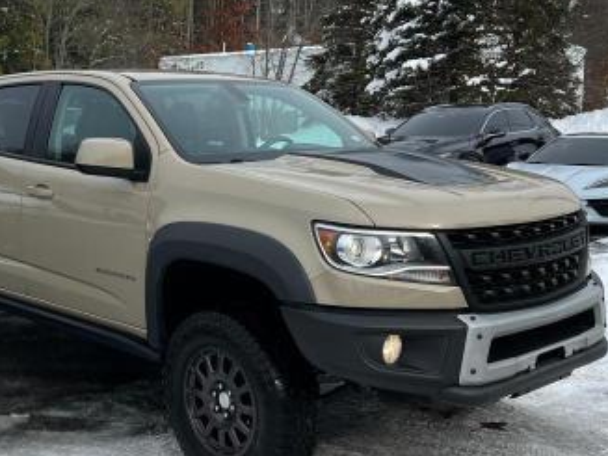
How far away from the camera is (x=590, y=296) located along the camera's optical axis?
419 cm

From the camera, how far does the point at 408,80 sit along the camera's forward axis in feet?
97.2

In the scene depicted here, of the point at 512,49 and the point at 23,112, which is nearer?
the point at 23,112

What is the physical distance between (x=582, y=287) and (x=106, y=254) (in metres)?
2.24

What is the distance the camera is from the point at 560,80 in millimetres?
31450

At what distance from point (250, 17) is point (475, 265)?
54.6 meters

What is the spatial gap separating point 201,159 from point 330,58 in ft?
102

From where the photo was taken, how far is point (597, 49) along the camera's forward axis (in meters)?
39.6

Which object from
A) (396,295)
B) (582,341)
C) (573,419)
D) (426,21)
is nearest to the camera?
(396,295)

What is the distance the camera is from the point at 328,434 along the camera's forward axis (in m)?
4.72

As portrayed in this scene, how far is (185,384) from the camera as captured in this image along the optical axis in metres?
4.06

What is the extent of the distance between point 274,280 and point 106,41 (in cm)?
3317

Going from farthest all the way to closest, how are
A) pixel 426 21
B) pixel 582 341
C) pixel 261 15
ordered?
pixel 261 15
pixel 426 21
pixel 582 341

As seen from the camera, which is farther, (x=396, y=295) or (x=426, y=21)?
(x=426, y=21)

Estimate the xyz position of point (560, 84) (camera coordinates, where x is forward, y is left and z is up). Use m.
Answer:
(31.31, -8.58, 4.82)

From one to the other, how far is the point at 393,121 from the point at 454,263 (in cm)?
2800

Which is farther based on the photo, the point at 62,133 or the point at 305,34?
the point at 305,34

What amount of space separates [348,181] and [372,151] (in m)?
0.94

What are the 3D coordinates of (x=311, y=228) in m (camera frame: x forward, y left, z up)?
(3.59, -0.03, 0.00)

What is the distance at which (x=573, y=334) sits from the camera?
4.09 m

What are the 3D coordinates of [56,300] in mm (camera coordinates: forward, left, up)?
(4747, 1315, -386)

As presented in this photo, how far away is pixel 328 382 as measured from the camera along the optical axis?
385cm

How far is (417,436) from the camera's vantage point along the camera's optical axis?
4.72 metres
